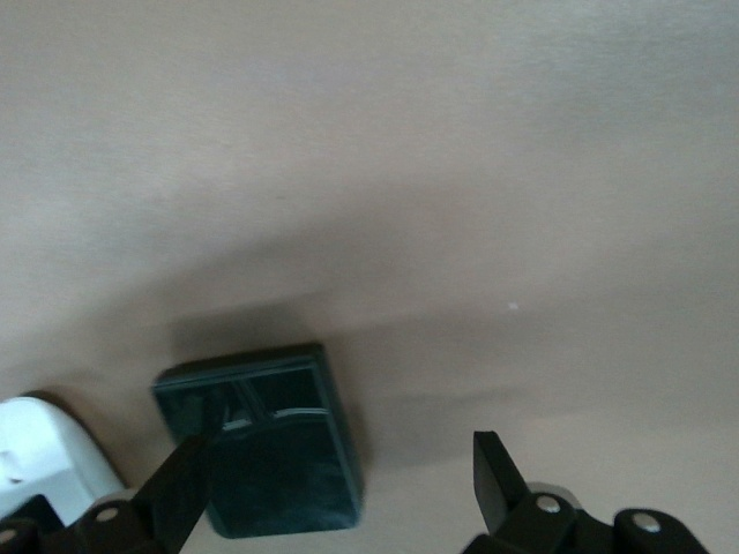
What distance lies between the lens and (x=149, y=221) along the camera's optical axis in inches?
6.86

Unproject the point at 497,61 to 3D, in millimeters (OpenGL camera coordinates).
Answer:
(40, 69, -141)

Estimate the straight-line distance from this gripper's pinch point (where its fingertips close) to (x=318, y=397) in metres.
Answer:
0.019

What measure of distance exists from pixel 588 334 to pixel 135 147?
0.600 feet

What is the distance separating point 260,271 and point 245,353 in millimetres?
38

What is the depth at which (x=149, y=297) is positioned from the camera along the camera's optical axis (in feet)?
0.608

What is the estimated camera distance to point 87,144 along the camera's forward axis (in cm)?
16.7

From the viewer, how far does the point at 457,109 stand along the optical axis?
0.147 meters

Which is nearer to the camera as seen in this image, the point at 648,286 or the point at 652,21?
the point at 652,21

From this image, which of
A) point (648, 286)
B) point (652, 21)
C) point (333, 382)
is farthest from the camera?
point (333, 382)

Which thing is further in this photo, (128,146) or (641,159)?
(128,146)

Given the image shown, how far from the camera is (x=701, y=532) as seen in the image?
0.188 metres

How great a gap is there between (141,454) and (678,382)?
0.238 m

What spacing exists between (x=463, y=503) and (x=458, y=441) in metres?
0.034

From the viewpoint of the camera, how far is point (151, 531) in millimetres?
110

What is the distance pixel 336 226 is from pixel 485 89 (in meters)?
0.069

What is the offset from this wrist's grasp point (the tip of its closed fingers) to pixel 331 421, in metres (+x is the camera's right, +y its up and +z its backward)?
(-0.005, 0.004, -0.011)

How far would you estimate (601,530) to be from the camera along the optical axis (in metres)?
0.101

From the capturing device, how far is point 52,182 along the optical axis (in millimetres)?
174

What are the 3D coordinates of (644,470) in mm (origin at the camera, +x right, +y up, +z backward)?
(112, -79, -182)

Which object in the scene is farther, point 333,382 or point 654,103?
point 333,382

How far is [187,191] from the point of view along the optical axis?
0.553ft

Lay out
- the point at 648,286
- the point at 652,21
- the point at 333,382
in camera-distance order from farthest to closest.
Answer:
1. the point at 333,382
2. the point at 648,286
3. the point at 652,21

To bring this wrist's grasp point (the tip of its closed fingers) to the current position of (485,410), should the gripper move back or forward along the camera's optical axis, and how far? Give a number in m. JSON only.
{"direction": "forward", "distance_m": 0.019}

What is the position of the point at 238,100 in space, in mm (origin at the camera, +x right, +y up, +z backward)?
(-47, 62, -156)

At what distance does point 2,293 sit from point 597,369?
0.251m

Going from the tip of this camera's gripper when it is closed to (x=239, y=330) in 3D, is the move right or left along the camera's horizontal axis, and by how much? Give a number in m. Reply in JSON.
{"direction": "left", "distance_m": 0.044}
